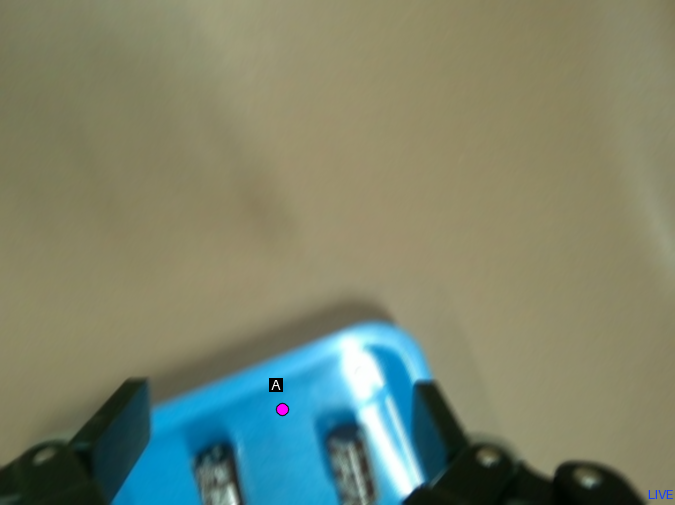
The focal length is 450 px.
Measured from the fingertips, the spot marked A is 155 millimeters away.
